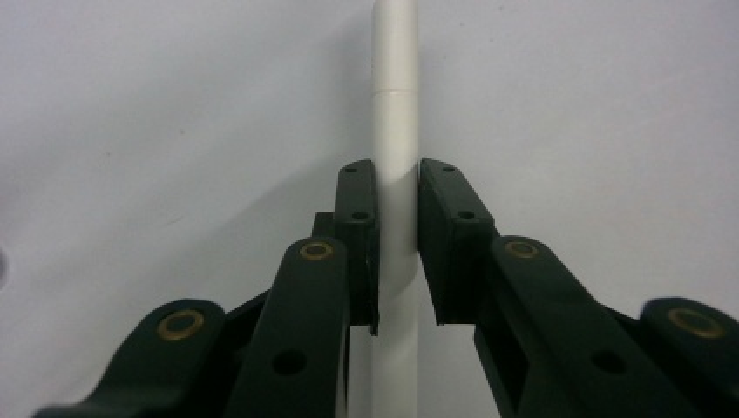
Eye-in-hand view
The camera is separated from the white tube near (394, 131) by 9.5 cm.
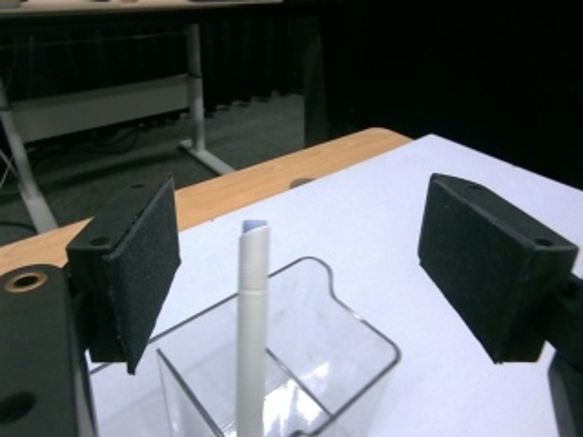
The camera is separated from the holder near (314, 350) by 21.4 cm.
